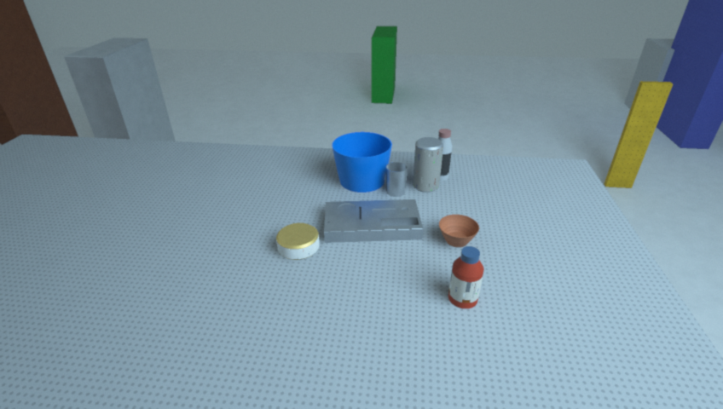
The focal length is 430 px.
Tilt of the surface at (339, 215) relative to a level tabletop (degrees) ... 4
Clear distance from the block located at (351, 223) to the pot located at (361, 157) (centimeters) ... 7
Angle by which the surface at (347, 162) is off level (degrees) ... 82
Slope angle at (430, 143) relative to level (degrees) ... 1
